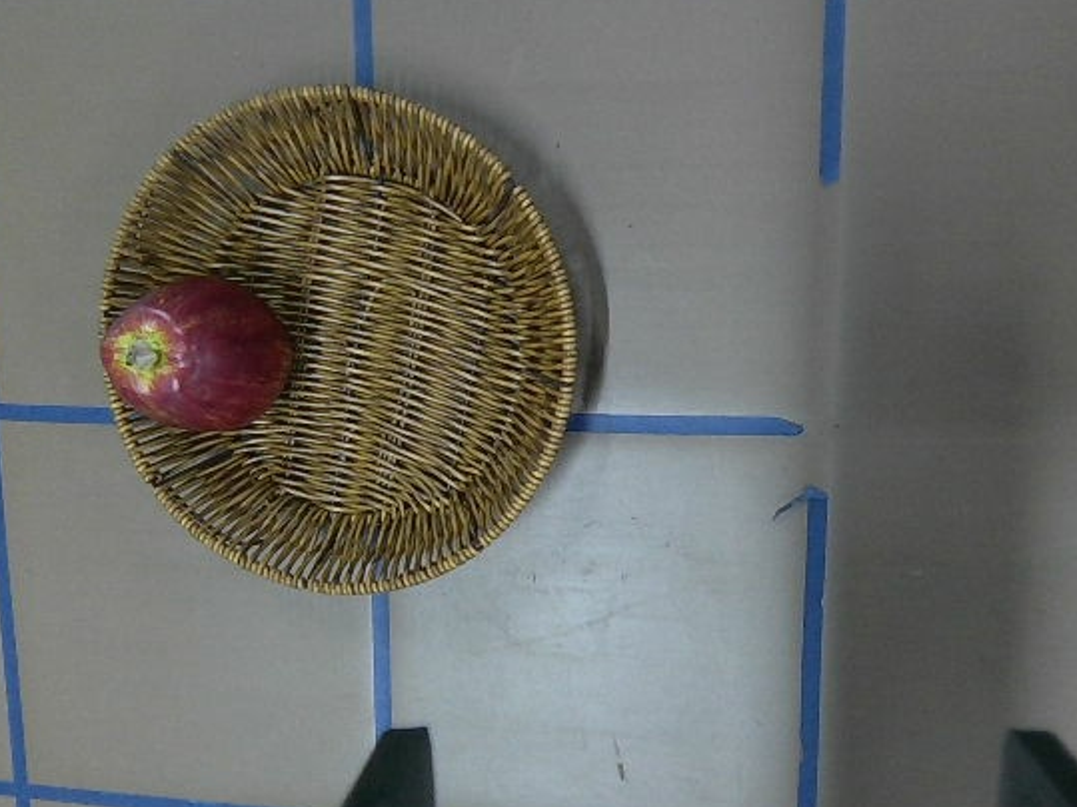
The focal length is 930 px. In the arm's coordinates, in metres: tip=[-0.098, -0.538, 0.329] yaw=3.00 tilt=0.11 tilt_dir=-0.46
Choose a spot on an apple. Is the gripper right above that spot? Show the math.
Apple: pixel (196, 356)
Going straight down, the gripper lands at: (735, 416)
Gap right in the picture ≈ -0.247 m
Gap up in the picture ≈ 0.039 m
Picture right, in the arm's axes = (cos(yaw), sin(yaw)) = (cos(3.00), sin(3.00)) = (-0.990, 0.141)
Picture up, in the arm's axes = (-sin(yaw), cos(yaw)) = (-0.141, -0.990)
Move = gap right · picture right + gap up · picture up = -0.247 · (-0.990, 0.141) + 0.039 · (-0.141, -0.990) = (0.239, -0.073) m
Goal = tip + move = (-0.098, -0.538) + (0.239, -0.073) = (0.141, -0.611) m
Distance to move = √(0.239² + (-0.073)²) = 0.250 m
Lined up (within 0.02 m)? 0.250 ≥ 0.02, so no
